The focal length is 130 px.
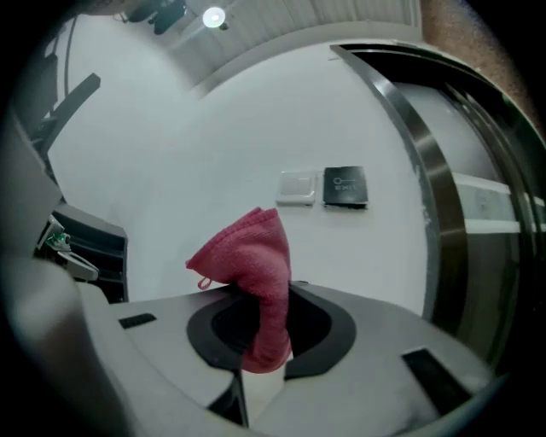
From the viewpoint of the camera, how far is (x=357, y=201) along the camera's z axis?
199 millimetres

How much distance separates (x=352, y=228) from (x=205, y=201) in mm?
420

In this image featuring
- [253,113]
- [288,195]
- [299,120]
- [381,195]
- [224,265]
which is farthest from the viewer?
[253,113]

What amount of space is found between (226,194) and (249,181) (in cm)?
8.2

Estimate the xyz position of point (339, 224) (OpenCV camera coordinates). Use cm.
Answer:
(11.1, 1.9, 20.5)

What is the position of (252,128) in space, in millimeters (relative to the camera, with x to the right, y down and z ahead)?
(-79, -322, 429)

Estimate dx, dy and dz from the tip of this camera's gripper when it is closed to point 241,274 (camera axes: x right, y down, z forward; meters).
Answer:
(-0.013, -0.016, -0.033)

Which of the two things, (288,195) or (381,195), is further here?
(288,195)

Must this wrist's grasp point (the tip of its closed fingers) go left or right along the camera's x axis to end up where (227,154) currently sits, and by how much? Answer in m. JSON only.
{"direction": "left", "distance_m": 0.166}

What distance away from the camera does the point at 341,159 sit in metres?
0.24

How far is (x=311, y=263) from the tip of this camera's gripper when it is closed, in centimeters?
12.4

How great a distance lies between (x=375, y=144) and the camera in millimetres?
214

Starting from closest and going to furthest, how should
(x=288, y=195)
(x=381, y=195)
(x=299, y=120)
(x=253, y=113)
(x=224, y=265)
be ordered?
1. (x=224, y=265)
2. (x=381, y=195)
3. (x=288, y=195)
4. (x=299, y=120)
5. (x=253, y=113)

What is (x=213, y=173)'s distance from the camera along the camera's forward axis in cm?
43.1

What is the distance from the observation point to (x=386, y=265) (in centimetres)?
14.9

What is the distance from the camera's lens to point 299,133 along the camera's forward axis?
0.32m

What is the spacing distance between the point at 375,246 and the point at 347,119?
31.9 cm

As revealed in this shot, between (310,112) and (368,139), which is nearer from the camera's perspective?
(368,139)

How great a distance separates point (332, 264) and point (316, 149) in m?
0.25

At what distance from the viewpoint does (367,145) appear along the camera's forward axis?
0.22 m

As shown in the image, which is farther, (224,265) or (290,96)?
(290,96)

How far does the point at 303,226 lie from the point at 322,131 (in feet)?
0.83

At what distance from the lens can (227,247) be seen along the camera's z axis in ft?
0.23

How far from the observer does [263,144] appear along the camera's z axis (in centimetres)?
36.7

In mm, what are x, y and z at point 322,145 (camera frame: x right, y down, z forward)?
(115, -163, 275)

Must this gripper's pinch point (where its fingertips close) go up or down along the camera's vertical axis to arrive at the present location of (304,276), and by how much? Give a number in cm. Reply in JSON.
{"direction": "down", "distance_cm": 5.2}

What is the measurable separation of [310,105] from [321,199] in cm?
35.3
